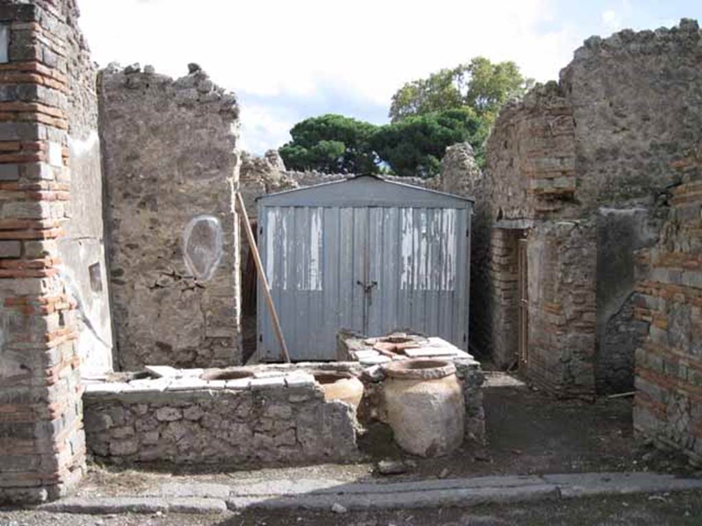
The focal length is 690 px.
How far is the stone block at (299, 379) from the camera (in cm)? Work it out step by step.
Endpoints: (285, 380), (314, 379)
Real size ≈ 24.2 cm
Size in the image = √((314 - 285)² + (380 - 379)²) = 29 px
Depth = focal length × real size / size in the image = 690 × 24.2 / 29 = 575.8 cm
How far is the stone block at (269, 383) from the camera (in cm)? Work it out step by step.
Endpoints: (250, 384), (284, 381)
Real size ≈ 28.6 cm
Size in the image = √((284 - 250)² + (384 - 381)²) = 34 px
Depth = focal length × real size / size in the image = 690 × 28.6 / 34 = 580.4 cm
